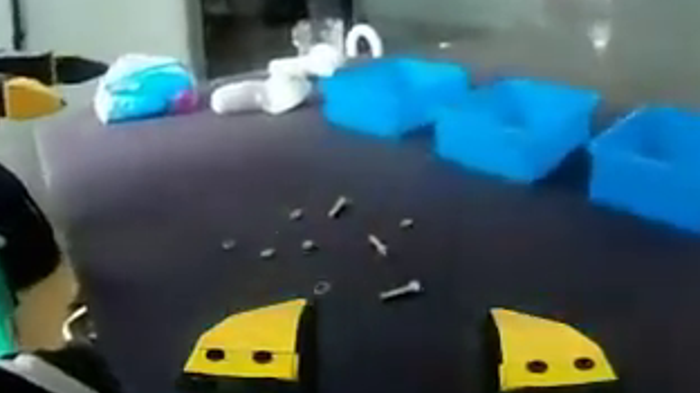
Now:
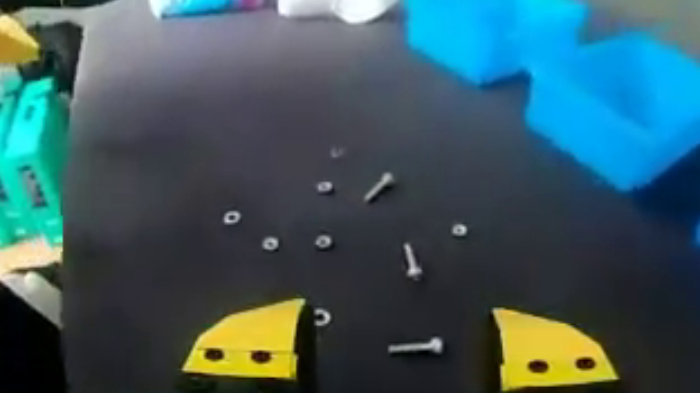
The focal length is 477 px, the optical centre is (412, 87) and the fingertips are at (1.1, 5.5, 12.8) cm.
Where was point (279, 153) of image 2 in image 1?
[248, 201]
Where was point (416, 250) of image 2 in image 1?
[380, 238]
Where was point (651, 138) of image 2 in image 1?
[539, 138]
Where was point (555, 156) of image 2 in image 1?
[469, 174]
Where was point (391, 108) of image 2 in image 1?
[328, 163]
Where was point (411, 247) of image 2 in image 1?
[376, 237]
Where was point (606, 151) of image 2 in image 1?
[507, 159]
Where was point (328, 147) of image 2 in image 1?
[284, 205]
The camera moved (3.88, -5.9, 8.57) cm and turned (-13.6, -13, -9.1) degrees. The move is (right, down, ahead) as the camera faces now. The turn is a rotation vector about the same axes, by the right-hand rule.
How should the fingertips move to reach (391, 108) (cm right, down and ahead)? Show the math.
Match in image 1: (328, 163)
Lens distortion: small
With the camera's turn undone = (328, 163) rotated by (13.6, 13, 9.1) degrees = (436, 43)
Parallax in y = 43 - 108 = -65 px
Pixels from centre = 43 - 87 = -44 px
Depth = (focal length * move down - pixels from centre * move ahead) / parallax = (477 * (-5.9) - (-44) * 8.57) / (-65) = (-2814.3 - (-377.08)) / (-65) = -2437.22 / (-65) = 37.5 cm
Right of the camera = (x - centre x) * depth / focal length = (391 - 412) * 37.5 / 477 = -1.7 cm
Down from the camera = (y - centre y) * depth / focal length = (108 - 87) * 37.5 / 477 = 1.7 cm
From the fingertips = (right, down, depth) - fingertips = (-1.7, 1.7, 37.5) - (1.1, 5.5, 12.8) = (-2.8, -3.8, 24.7) cm
Would closing now pinch that exact spot? no
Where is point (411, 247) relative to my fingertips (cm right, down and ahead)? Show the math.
Match in image 1: (376, 237)
Lens distortion: small
With the camera's turn undone = (376, 237) rotated by (13.6, 13, 9.1) degrees = (470, 121)
Parallax in y = 121 - 247 = -126 px
Pixels from centre = 121 - 87 = 34 px
Depth = (focal length * move down - pixels from centre * move ahead) / parallax = (477 * (-5.9) - 34 * 8.57) / (-126) = (-2814.3 - 291.38) / (-126) = -3105.68 / (-126) = 24.6 cm
Right of the camera ~ 0.0 cm
Down from the camera ~ 8.6 cm
From the fingertips = (right, down, depth) - fingertips = (0.0, 8.6, 24.6) - (1.1, 5.5, 12.8) = (-1.1, 3.1, 11.8) cm
Would closing now pinch that exact spot? no
